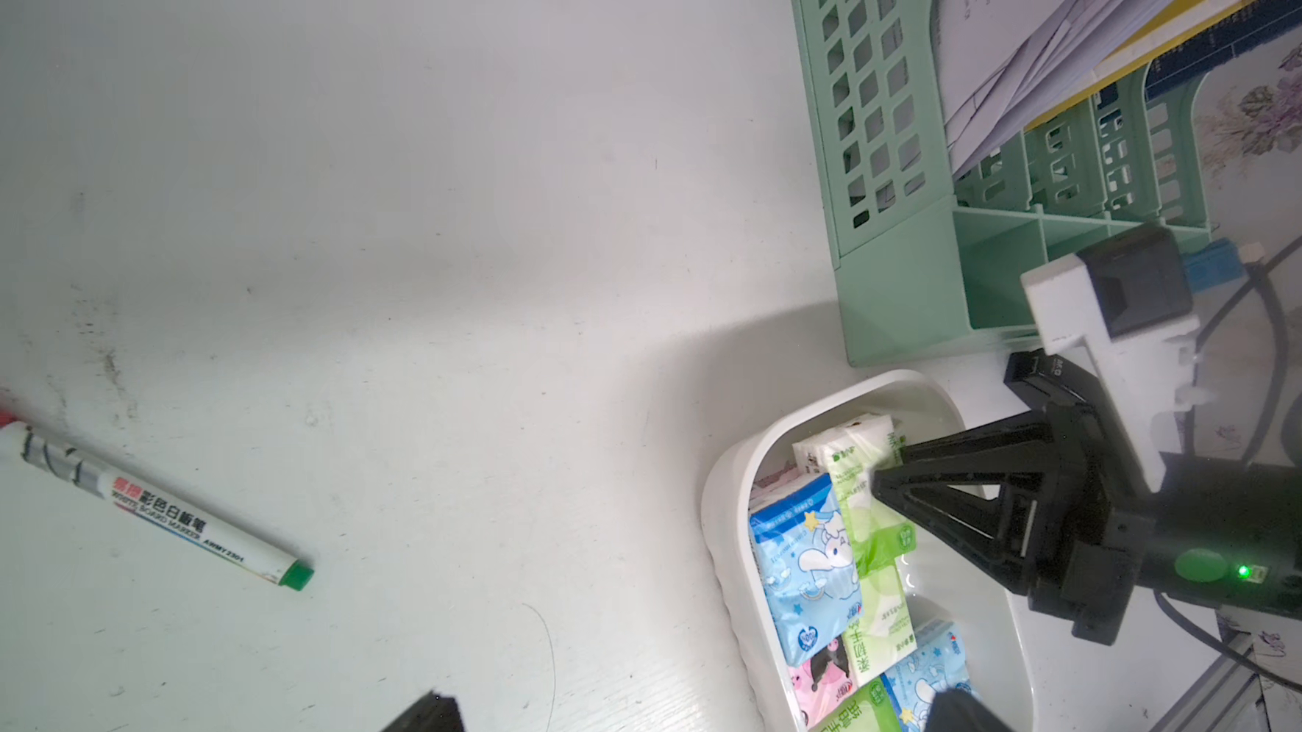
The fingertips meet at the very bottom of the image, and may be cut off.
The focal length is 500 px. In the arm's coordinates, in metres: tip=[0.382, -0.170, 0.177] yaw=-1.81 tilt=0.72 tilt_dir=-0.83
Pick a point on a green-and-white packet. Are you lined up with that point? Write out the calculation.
Green-and-white packet: at (849, 451)
Going straight down, the gripper lands at: (547, 579)
Error right in the image: about 0.136 m
Error up in the image: about 0.060 m
Image right, in the arm's axes = (cos(yaw), sin(yaw)) = (cos(-1.81), sin(-1.81)) = (-0.237, -0.972)
Image up, in the arm's axes = (-sin(yaw), cos(yaw)) = (0.972, -0.237)
Move = error right * image right + error up * image up = 0.136 * (-0.237, -0.972) + 0.060 * (0.972, -0.237) = (0.026, -0.146) m
New position = tip + move = (0.382, -0.170) + (0.026, -0.146) = (0.408, -0.316) m
Distance to move = sqrt(0.026^2 + (-0.146)^2) = 0.148 m
Lined up (within 0.02 m)? 0.148 >= 0.02, so no
